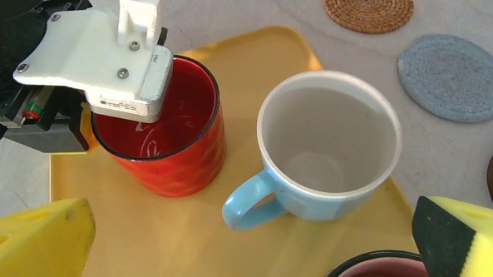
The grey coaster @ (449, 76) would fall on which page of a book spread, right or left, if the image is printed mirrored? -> left
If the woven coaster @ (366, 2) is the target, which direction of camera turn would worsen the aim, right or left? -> left
